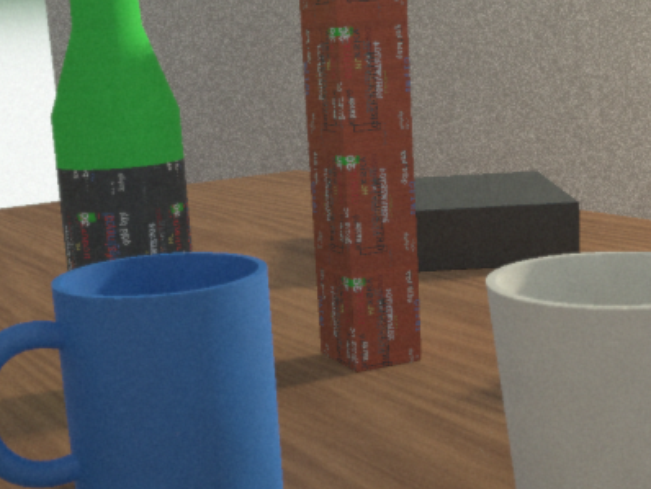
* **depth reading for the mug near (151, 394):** 38.7 cm
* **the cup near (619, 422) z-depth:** 30.4 cm
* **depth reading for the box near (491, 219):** 80.4 cm
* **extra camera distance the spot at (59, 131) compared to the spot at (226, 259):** 7.9 cm
